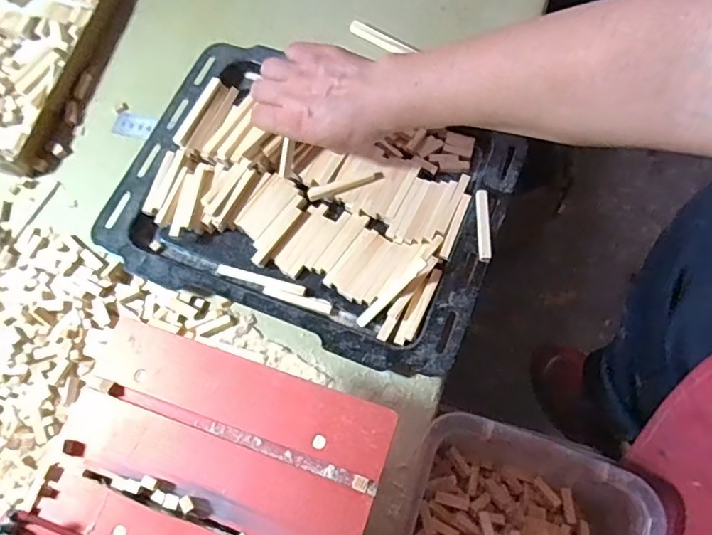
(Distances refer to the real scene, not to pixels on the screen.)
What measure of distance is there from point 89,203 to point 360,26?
0.34m

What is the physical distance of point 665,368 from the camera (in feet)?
1.25

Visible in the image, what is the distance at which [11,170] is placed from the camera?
0.53m

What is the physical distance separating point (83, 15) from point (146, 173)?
243 millimetres

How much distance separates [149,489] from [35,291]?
0.27 m

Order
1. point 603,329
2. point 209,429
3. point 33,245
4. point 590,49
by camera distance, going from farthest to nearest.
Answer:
point 603,329 → point 33,245 → point 209,429 → point 590,49

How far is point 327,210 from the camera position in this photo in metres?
0.50

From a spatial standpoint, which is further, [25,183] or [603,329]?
[603,329]

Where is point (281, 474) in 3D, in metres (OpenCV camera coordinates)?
(-0.044, 0.124, 0.314)

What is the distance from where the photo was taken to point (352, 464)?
31.3cm

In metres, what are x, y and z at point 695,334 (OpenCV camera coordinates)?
(0.220, 0.044, 0.341)

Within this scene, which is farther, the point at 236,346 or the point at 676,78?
the point at 236,346

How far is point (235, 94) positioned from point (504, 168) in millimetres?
281

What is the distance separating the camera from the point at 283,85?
0.45 m

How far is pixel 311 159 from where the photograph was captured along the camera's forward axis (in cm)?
50.4

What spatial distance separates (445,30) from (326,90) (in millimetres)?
225

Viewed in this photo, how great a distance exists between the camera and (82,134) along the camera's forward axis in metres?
0.56

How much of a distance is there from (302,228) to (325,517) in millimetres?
265

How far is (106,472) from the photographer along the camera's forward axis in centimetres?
31.8

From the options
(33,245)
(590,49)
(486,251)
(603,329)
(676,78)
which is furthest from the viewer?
(603,329)

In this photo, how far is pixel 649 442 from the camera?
1.414ft

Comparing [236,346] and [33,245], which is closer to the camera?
[236,346]

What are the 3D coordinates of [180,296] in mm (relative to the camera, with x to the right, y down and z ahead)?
(-160, 26, 481)
